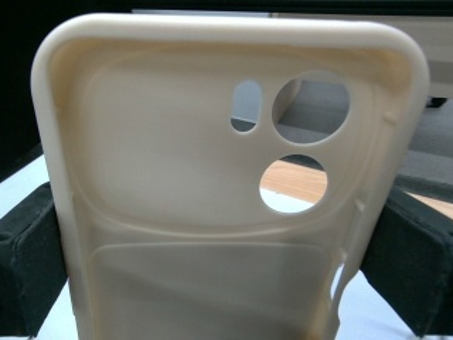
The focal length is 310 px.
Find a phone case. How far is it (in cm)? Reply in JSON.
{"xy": [222, 213], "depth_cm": 8.2}
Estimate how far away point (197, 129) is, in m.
0.074
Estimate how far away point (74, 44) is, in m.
0.064
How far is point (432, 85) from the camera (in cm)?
112.8
